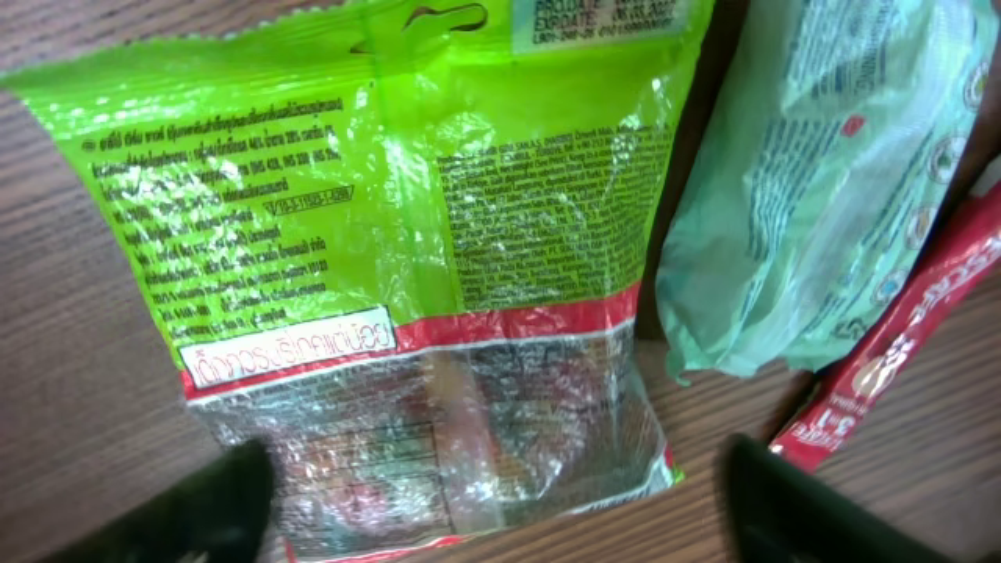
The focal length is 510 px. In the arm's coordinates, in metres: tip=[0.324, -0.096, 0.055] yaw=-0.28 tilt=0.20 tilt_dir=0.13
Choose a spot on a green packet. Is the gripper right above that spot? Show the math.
Green packet: at (373, 169)
Going straight down, the gripper lands at: (470, 360)
Offset right in the picture ≈ -0.020 m
Offset up in the picture ≈ 0.048 m
Picture right, in the arm's axes = (cos(yaw), sin(yaw)) = (cos(-0.28), sin(-0.28)) = (0.961, -0.276)
Picture up, in the arm's axes = (-sin(yaw), cos(yaw)) = (0.276, 0.961)
Move = offset right × picture right + offset up × picture up = -0.020 × (0.961, -0.276) + 0.048 × (0.276, 0.961) = (-0.006, 0.052) m
Goal = tip + move = (0.324, -0.096) + (-0.006, 0.052) = (0.318, -0.044) m
Distance to move = √((-0.006)² + 0.052²) = 0.052 m
Lined up (within 0.02 m)? 0.052 ≥ 0.02, so no
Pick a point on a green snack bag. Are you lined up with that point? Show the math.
Green snack bag: at (846, 111)
Going straight down, the gripper lands at: (470, 360)
Offset right in the picture ≈ 0.092 m
Offset up in the picture ≈ 0.061 m
Picture right, in the arm's axes = (cos(yaw), sin(yaw)) = (cos(-0.28), sin(-0.28)) = (0.961, -0.276)
Picture up, in the arm's axes = (-sin(yaw), cos(yaw)) = (0.276, 0.961)
Move = offset right × picture right + offset up × picture up = 0.092 × (0.961, -0.276) + 0.061 × (0.276, 0.961) = (0.105, 0.033) m
Goal = tip + move = (0.324, -0.096) + (0.105, 0.033) = (0.429, -0.063) m
Distance to move = √(0.105² + 0.033²) = 0.110 m
Lined up (within 0.02 m)? 0.110 ≥ 0.02, so no
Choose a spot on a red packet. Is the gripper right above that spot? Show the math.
Red packet: at (964, 252)
Going straight down, the gripper lands at: (470, 360)
Offset right in the picture ≈ 0.176 m
Offset up in the picture ≈ 0.012 m
Picture right, in the arm's axes = (cos(yaw), sin(yaw)) = (cos(-0.28), sin(-0.28)) = (0.961, -0.276)
Picture up, in the arm's axes = (-sin(yaw), cos(yaw)) = (0.276, 0.961)
Move = offset right × picture right + offset up × picture up = 0.176 × (0.961, -0.276) + 0.012 × (0.276, 0.961) = (0.172, -0.037) m
Goal = tip + move = (0.324, -0.096) + (0.172, -0.037) = (0.496, -0.133) m
Distance to move = √(0.172² + (-0.037)²) = 0.176 m
Lined up (within 0.02 m)? 0.176 ≥ 0.02, so no
